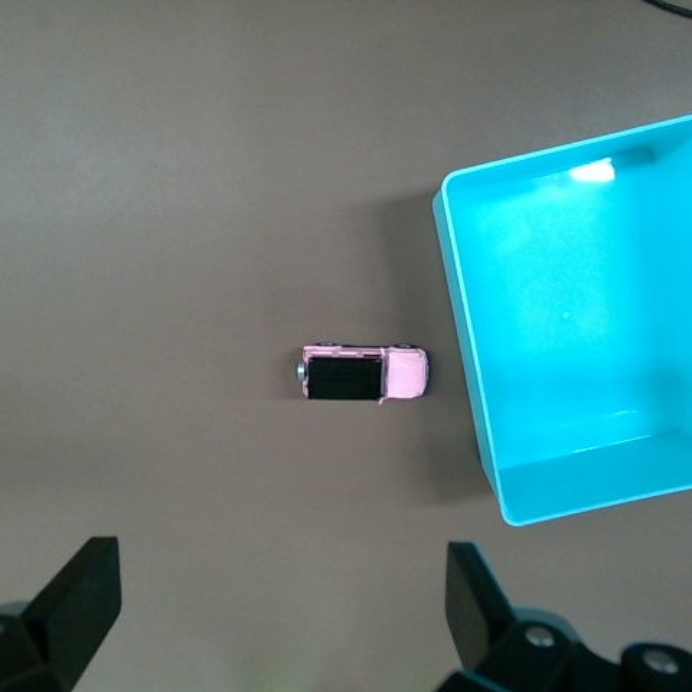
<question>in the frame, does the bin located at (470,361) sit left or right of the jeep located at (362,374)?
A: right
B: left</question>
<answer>A</answer>
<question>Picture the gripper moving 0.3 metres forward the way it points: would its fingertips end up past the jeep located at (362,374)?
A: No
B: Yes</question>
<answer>A</answer>
